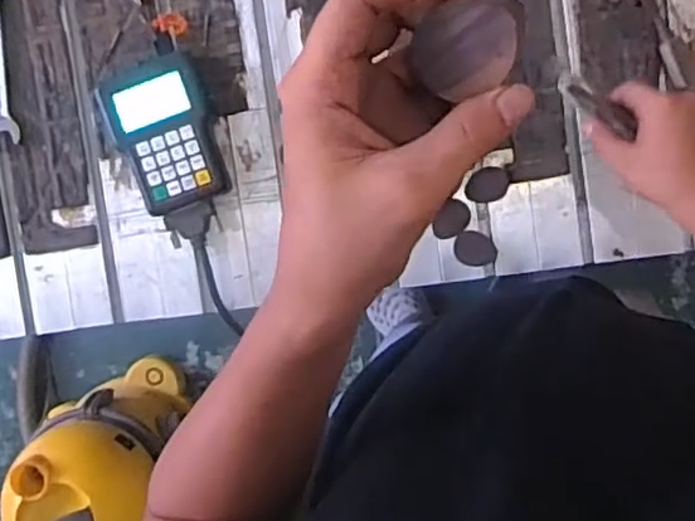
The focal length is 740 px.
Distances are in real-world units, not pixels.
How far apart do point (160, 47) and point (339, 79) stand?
0.558 m

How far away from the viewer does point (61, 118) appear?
788 millimetres

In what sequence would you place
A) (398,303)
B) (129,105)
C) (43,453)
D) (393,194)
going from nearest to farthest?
(393,194)
(129,105)
(43,453)
(398,303)

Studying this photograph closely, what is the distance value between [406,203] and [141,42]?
0.598m

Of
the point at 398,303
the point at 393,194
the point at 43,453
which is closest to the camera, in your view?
the point at 393,194

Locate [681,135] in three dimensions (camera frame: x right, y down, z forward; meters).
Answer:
(0.249, -0.093, 0.549)

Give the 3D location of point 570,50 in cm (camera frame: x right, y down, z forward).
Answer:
(22.5, -21.2, 74.4)

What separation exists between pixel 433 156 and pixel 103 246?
0.610 meters

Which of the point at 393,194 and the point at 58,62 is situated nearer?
the point at 393,194

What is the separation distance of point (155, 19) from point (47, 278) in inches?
11.86

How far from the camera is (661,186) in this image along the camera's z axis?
22.01 inches

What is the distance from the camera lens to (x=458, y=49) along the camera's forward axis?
0.864 ft

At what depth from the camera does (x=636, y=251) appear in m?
0.745

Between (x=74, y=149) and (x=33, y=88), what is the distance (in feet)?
0.252

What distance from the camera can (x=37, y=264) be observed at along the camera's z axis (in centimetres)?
80.5

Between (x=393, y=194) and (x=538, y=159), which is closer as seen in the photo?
(x=393, y=194)

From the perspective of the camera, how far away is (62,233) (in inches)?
31.50

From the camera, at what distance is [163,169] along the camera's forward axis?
0.748 meters

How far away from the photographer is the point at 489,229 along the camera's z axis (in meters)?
0.762

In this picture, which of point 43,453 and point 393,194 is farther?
point 43,453

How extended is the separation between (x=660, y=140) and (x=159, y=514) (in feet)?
1.438

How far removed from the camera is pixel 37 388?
1.579 meters

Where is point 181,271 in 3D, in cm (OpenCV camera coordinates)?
(-17.9, 1.2, 79.6)
